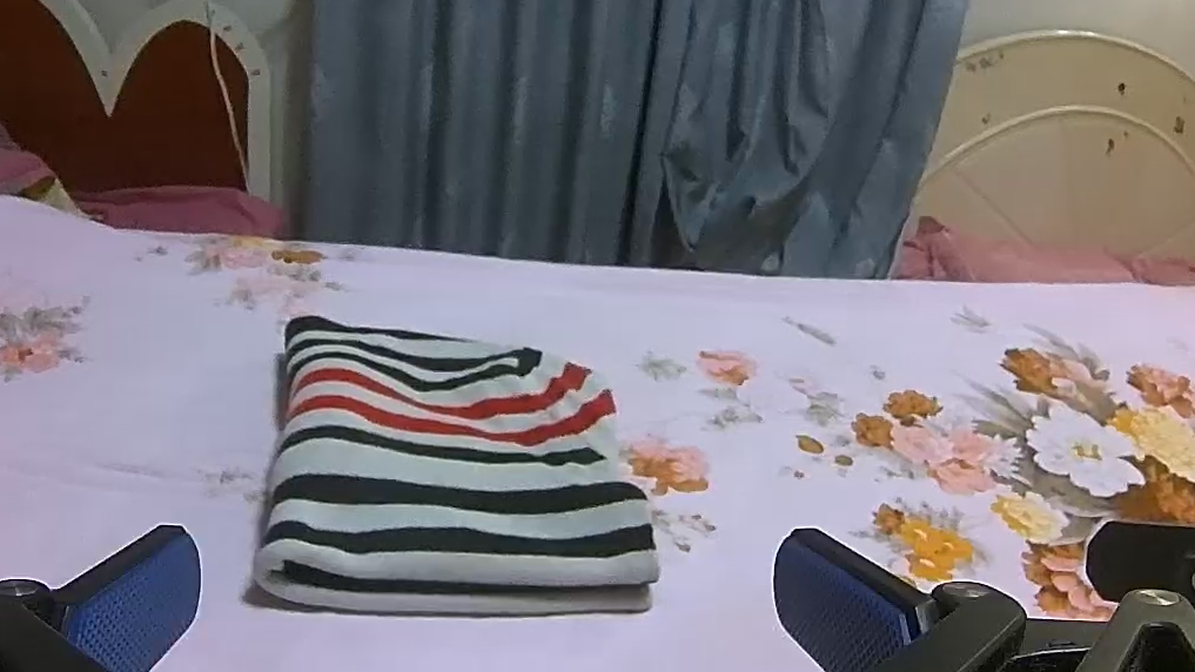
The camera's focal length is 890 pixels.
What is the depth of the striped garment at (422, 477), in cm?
51.3
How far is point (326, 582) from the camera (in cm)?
45.2
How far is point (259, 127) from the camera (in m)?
1.92
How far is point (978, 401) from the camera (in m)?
0.73
